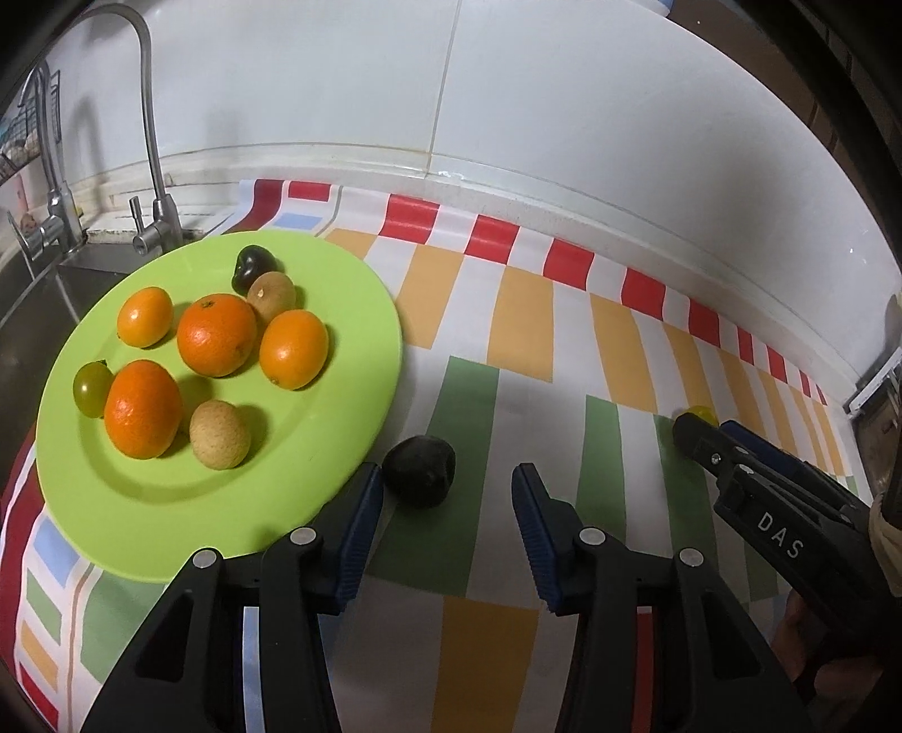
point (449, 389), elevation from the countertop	0.0 inches
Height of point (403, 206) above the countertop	0.7 inches
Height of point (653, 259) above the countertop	1.4 inches
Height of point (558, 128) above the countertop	4.3 inches
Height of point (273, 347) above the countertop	1.1 inches
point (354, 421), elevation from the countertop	0.7 inches
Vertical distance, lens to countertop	5.1 inches
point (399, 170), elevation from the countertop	1.7 inches
